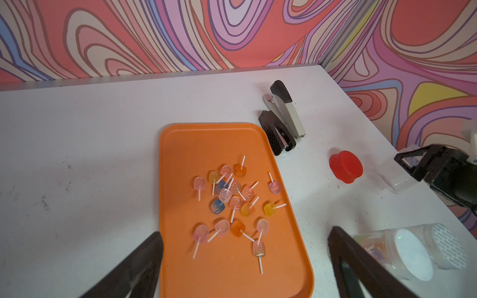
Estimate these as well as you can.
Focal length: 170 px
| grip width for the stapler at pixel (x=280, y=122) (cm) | 9.2 |
